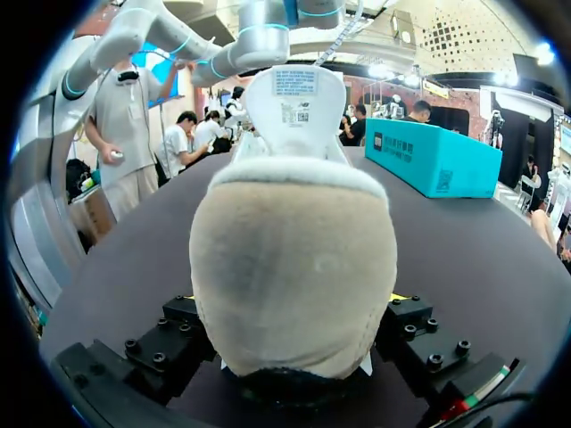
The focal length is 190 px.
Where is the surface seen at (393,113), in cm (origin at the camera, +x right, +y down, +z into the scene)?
(230.1, -256.6, 362.2)

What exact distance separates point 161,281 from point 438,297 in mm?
274

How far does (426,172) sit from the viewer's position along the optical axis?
29.7 centimetres

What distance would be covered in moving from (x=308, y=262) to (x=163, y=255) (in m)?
0.22

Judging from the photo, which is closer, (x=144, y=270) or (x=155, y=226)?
(x=144, y=270)

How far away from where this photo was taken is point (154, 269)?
0.543 ft

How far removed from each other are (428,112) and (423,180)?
1667mm

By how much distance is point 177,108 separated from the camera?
2.50 meters

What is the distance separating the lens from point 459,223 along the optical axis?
0.22 metres

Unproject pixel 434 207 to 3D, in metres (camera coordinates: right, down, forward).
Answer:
(0.242, -0.021, 0.272)

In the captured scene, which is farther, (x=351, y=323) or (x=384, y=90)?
(x=384, y=90)

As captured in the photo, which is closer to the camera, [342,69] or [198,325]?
[198,325]

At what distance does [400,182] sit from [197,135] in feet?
8.55

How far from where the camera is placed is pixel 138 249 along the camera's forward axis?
19.7 cm

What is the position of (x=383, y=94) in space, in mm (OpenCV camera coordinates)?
(2506, -3695, 4229)

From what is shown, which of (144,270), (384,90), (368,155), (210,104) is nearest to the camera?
(144,270)

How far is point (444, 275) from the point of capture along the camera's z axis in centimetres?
14.5

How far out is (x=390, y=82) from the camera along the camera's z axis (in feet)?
13.11

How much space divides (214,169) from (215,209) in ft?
1.83

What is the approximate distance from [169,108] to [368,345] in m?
3.75

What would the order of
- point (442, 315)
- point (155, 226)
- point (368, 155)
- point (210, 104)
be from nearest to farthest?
point (442, 315) → point (155, 226) → point (368, 155) → point (210, 104)

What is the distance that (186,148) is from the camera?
145.2cm

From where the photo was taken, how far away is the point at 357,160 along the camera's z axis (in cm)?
55.0
